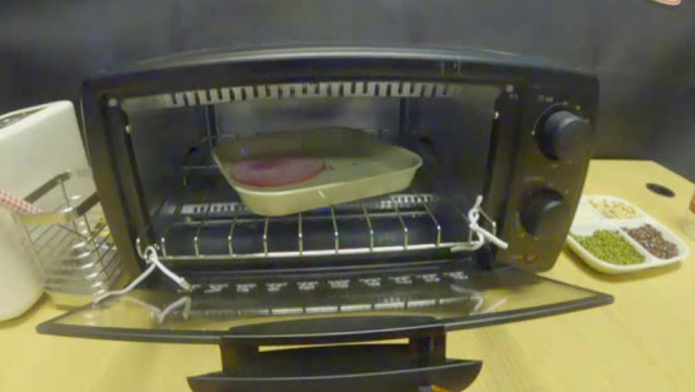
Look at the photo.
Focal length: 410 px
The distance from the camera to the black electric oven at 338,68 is 22.2 cm.
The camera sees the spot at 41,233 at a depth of 26.3 cm.
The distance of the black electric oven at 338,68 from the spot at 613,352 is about 30.8 cm.
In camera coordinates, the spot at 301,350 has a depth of 15.1 cm.
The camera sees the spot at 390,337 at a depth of 14.5 cm.
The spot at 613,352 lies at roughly 24.1 cm from the camera.
